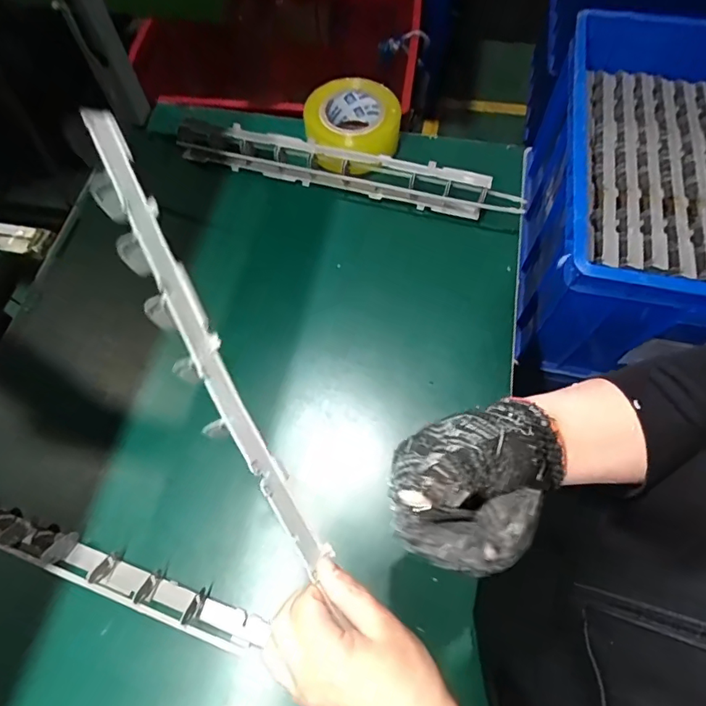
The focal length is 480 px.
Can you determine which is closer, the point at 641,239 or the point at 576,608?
the point at 576,608

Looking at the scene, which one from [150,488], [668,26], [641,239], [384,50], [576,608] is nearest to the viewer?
[576,608]

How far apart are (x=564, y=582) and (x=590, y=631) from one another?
0.131ft

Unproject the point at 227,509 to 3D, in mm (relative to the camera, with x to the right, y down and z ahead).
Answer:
(-127, 159, 486)

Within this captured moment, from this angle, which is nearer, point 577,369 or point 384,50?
point 577,369

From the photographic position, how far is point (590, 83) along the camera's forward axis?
840 millimetres

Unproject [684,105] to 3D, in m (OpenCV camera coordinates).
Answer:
(0.555, -0.414, 0.800)

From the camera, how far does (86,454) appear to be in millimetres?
523

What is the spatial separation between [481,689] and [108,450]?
438 mm

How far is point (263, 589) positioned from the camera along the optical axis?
455 millimetres

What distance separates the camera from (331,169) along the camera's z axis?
65.7cm

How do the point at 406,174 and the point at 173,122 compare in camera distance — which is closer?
the point at 406,174

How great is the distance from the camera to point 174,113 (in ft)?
2.426

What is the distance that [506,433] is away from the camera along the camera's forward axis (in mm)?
243

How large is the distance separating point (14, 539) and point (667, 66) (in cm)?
112.7

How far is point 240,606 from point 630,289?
1.839 ft

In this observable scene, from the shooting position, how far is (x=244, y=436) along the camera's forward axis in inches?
12.53

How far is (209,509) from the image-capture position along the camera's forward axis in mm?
486

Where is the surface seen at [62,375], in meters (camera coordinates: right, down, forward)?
(-0.335, 0.026, 0.552)

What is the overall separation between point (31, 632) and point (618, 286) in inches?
31.11

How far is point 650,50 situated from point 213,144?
2.385ft

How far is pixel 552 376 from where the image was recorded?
831 millimetres

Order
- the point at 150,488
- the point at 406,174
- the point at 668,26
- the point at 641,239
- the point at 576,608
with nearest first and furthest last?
1. the point at 576,608
2. the point at 150,488
3. the point at 406,174
4. the point at 641,239
5. the point at 668,26
